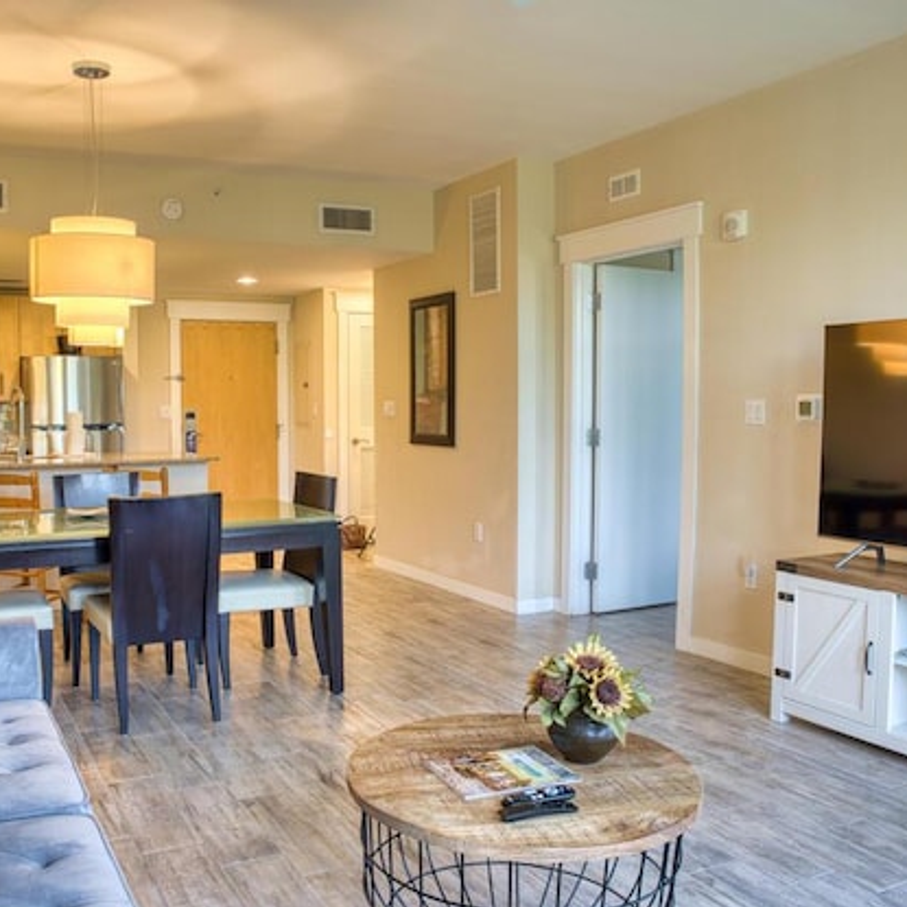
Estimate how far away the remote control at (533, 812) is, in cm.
188.3
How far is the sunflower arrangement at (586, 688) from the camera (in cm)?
210.7
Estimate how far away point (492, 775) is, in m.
2.084
